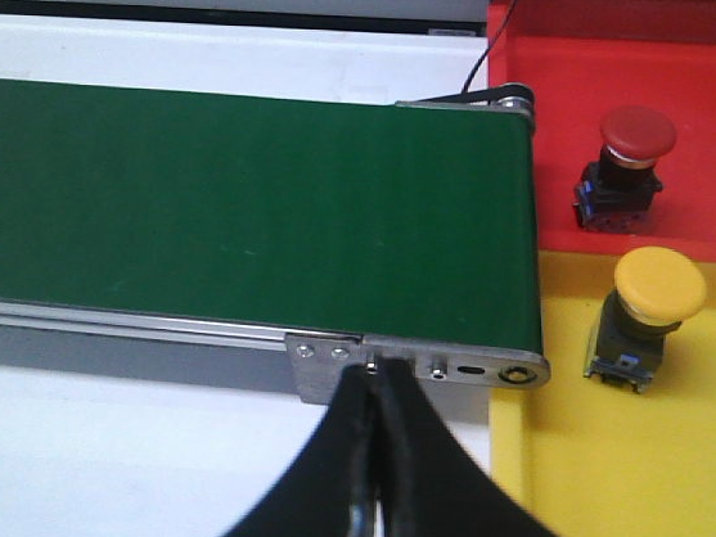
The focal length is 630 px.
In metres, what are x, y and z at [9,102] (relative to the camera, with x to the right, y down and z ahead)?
(-0.202, -0.097, 0.371)

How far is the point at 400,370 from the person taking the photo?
10.9 cm

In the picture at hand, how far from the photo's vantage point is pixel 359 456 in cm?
8.3

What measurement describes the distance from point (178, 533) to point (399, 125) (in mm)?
232

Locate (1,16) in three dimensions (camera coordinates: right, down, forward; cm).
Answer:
(-30.8, -21.9, 54.9)

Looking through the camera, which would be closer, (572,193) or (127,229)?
(127,229)

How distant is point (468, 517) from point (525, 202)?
0.864 ft

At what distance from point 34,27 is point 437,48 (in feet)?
1.119

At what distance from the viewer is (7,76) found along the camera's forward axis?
0.501 metres

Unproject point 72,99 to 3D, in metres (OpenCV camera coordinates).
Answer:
(-0.166, -0.099, 0.370)

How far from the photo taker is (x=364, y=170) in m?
0.331

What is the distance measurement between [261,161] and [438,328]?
0.135 metres

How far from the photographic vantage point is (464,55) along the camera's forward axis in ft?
1.616

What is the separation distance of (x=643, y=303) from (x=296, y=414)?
0.577 ft

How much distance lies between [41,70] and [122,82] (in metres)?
0.071

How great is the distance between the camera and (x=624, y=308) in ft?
0.930

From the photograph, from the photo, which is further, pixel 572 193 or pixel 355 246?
pixel 572 193

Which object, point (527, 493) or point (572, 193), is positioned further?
point (572, 193)

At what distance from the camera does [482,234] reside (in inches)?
11.96

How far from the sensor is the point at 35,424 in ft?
1.098

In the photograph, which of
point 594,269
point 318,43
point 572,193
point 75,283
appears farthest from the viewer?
point 318,43

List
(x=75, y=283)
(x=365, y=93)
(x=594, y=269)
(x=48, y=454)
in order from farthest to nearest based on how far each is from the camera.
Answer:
1. (x=365, y=93)
2. (x=594, y=269)
3. (x=48, y=454)
4. (x=75, y=283)

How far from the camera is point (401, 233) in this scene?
0.307 metres
